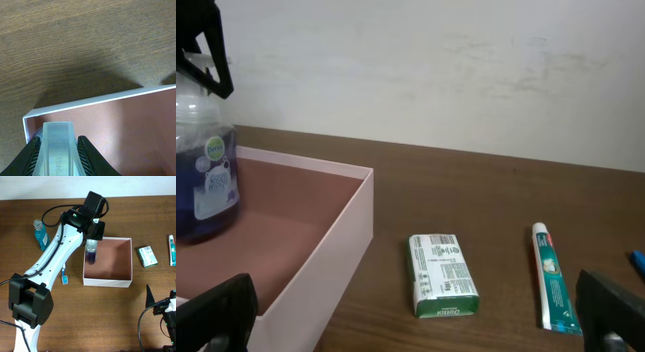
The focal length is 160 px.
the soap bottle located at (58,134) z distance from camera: 85 mm
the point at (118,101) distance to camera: 274 mm
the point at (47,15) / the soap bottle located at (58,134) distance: 229 mm
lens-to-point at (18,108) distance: 235 mm
